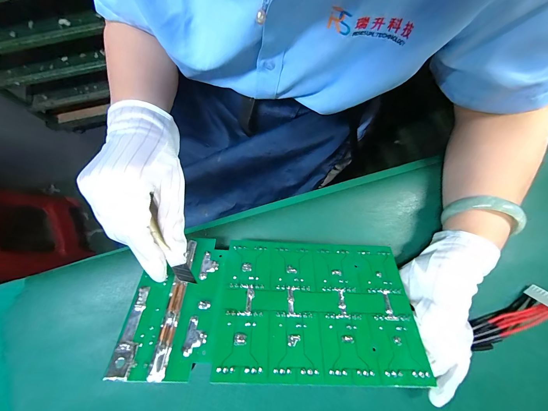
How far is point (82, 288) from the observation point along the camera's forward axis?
0.30 meters

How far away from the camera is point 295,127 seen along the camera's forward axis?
14.49 inches

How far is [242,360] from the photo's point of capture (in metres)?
0.20

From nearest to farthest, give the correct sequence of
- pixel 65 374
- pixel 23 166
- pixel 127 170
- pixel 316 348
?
pixel 127 170, pixel 316 348, pixel 65 374, pixel 23 166

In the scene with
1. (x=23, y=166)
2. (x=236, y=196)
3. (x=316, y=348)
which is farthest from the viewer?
(x=23, y=166)

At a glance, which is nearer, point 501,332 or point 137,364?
point 137,364

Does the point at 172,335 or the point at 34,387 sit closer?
the point at 172,335

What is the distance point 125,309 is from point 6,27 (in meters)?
0.99

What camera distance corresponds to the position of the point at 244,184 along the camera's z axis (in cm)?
41.6

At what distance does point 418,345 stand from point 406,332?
1.3cm

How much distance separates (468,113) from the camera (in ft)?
0.96

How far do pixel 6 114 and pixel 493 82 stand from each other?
1.71 meters

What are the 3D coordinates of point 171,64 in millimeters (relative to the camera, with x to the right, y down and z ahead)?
(-140, -192, 322)

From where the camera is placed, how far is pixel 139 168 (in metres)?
0.19

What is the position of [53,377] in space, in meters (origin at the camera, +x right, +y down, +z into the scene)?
(-0.261, 0.204, 0.281)

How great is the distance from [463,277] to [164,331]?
0.944ft

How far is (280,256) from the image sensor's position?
260mm

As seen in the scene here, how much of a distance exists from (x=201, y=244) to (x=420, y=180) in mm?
286

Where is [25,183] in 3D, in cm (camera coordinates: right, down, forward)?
(-110.0, -9.6, 105.1)

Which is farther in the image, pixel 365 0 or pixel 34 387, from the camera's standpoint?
pixel 34 387

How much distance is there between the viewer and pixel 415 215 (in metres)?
0.30

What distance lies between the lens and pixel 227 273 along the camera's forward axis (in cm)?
24.4

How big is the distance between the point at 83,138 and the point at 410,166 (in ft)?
4.90
